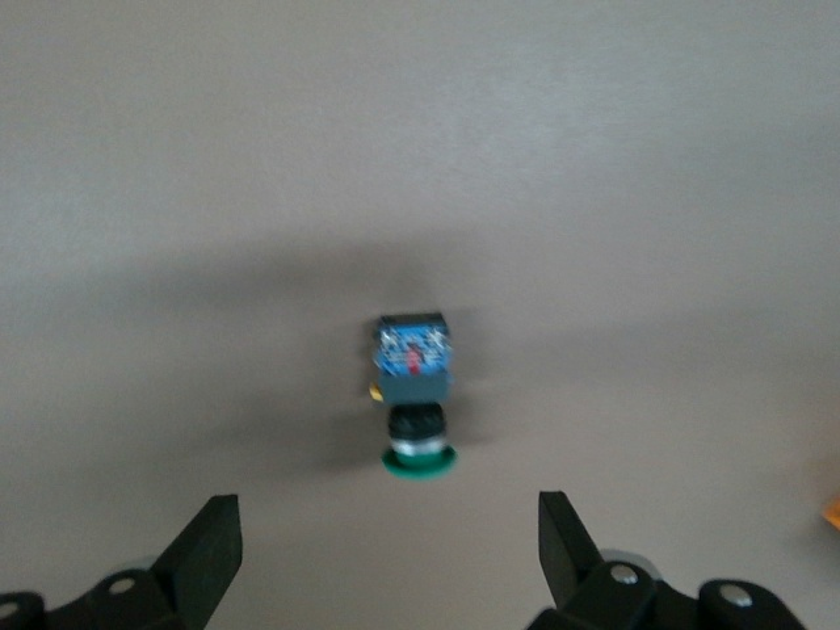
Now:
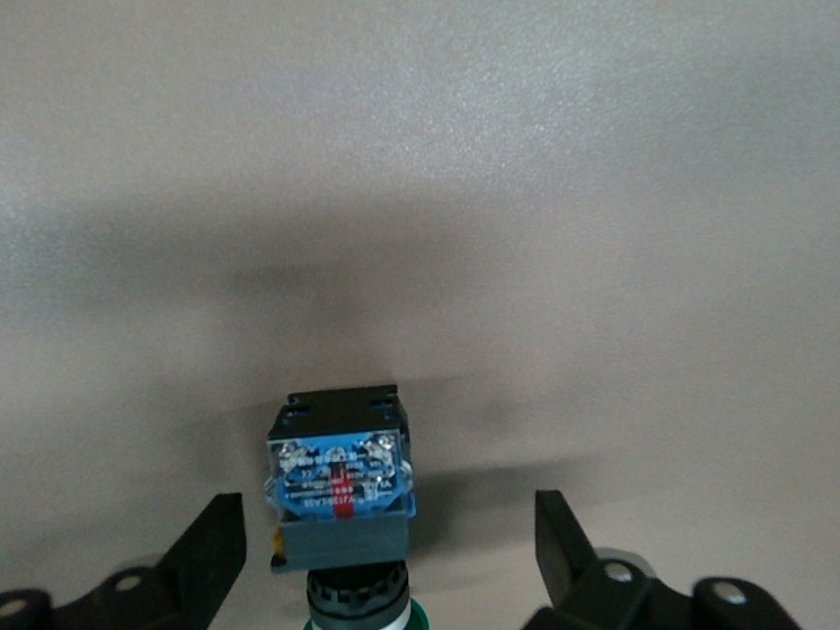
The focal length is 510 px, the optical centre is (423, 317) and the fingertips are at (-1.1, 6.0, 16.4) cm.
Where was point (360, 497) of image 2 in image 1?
[423, 363]
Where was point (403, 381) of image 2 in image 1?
[445, 309]
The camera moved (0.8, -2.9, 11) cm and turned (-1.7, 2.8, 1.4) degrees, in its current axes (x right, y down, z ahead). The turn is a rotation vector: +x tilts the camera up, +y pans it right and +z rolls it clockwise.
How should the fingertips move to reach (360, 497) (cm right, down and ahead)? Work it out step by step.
Same point in image 1: (423, 363)
Lens distortion: small
Corrected for the turn = (423, 363) rotated by (1.7, -2.8, -1.4) degrees = (399, 348)
Shift in y = 348 − 497 = -149 px
Pixels from centre = 348 − 317 = 31 px
Depth = (focal length × move down − pixels from centre × move ahead) / shift = (510 × (-2.9) − 31 × 11) / (-149) = (-1479 − 341) / (-149) = -1820 / (-149) = 12.2 cm
Right of the camera = (x − centre x) × depth / focal length = (360 − 423) × 12.2 / 510 = -1.5 cm
Down from the camera = (y − centre y) × depth / focal length = (497 − 317) × 12.2 / 510 = 4.3 cm
Offset = (right, down, depth) − fingertips = (-1.5, 4.3, 12.2) − (-1.1, 6.0, 16.4) = (-0.4, -1.7, -4.2) cm
Would closing now pinch that exact spot? no
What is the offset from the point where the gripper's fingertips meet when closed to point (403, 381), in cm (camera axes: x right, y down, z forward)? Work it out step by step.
Same point in image 1: (445, 309)
Lens distortion: small
Corrected for the turn = (445, 309) rotated by (1.7, -2.8, -1.4) degrees = (420, 294)
Shift in y = 294 − 381 = -87 px
Pixels from centre = 294 − 317 = -23 px
Depth = (focal length × move down − pixels from centre × move ahead) / shift = (510 × (-2.9) − (-23) × 11) / (-87) = (-1479 − (-253)) / (-87) = -1226 / (-87) = 14.1 cm
Right of the camera = (x − centre x) × depth / focal length = (403 − 423) × 14.1 / 510 = -0.6 cm
Down from the camera = (y − centre y) × depth / focal length = (381 − 317) × 14.1 / 510 = 1.8 cm
Offset = (right, down, depth) − fingertips = (-0.6, 1.8, 14.1) − (-1.1, 6.0, 16.4) = (0.5, -4.2, -2.3) cm
Would closing now pinch that exact spot? no
